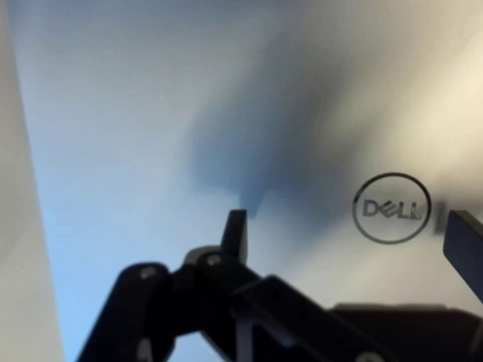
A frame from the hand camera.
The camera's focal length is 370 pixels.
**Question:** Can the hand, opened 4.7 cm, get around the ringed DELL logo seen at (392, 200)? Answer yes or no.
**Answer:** yes

